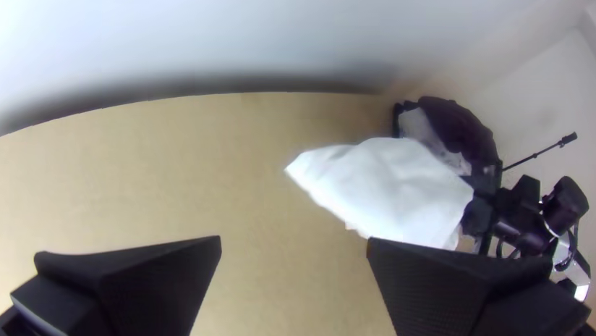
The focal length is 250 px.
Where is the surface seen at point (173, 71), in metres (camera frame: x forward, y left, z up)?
(0.430, 0.249, 0.197)

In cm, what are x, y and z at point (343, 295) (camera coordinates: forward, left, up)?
(37.5, -7.7, -21.2)

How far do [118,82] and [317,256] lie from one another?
491 millimetres

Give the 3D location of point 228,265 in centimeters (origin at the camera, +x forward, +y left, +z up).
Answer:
(30.6, 9.2, -12.9)

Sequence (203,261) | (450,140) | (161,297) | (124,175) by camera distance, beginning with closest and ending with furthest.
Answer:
(161,297)
(203,261)
(124,175)
(450,140)

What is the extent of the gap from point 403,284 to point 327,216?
1.145ft

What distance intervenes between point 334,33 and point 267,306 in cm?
56.5

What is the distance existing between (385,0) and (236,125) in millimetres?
433

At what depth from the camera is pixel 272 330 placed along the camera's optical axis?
295 millimetres

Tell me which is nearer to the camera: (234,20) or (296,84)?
(234,20)

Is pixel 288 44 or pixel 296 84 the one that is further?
pixel 296 84

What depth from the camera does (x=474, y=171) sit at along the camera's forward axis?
519 mm

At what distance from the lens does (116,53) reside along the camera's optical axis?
316 mm

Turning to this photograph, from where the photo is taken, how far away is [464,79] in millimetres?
1055

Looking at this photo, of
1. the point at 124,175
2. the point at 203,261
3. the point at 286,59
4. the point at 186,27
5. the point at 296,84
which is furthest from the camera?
the point at 296,84

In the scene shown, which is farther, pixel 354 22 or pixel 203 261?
pixel 354 22

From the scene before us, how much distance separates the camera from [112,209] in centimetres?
25.2

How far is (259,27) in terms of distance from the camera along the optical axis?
427 millimetres

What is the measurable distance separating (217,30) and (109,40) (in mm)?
198

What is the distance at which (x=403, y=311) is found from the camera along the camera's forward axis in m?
0.072

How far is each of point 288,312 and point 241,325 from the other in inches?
2.90

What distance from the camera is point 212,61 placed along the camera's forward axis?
460 mm

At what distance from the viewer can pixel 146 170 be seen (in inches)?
11.66
